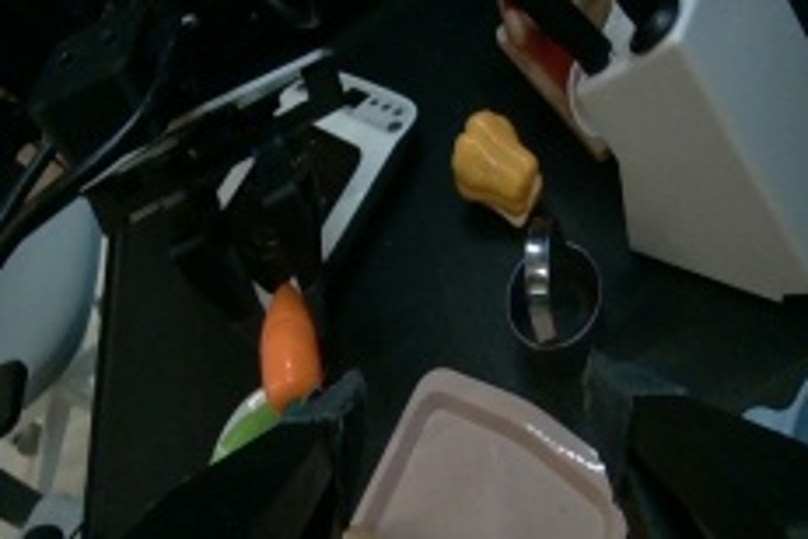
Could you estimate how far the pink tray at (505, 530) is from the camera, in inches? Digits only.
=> 12.5
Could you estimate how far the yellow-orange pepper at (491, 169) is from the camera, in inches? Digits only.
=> 14.8
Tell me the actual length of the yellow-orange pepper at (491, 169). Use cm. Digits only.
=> 6.3
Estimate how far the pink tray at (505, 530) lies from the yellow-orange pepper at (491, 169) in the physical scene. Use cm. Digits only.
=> 17.8
